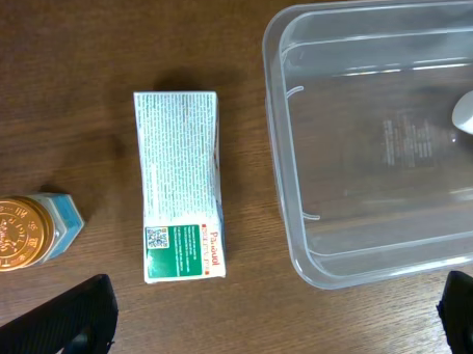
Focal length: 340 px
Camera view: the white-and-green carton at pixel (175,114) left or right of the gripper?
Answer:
Left
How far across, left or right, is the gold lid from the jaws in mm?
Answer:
143 millimeters left
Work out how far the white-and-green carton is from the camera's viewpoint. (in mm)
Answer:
209 millimeters
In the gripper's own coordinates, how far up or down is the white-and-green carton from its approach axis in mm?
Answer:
12 millimeters up
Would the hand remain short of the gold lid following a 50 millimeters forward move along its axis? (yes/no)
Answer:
Yes
